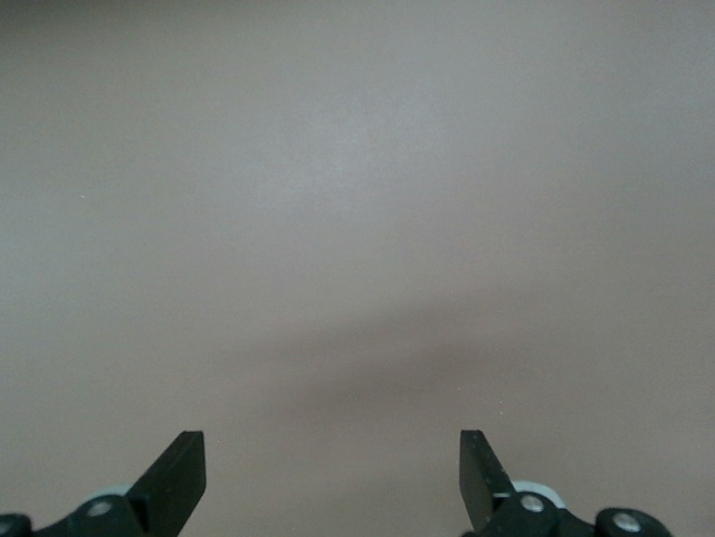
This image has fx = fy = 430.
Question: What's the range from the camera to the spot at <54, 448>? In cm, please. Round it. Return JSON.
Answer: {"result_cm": 60}

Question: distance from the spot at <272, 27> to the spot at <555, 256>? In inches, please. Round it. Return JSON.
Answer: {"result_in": 18}

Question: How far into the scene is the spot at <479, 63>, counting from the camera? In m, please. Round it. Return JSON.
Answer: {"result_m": 0.53}

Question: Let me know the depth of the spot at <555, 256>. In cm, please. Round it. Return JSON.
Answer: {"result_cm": 56}

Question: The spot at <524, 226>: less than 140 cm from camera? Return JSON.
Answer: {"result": true}

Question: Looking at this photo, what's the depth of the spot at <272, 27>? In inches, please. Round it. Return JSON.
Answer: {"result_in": 21}

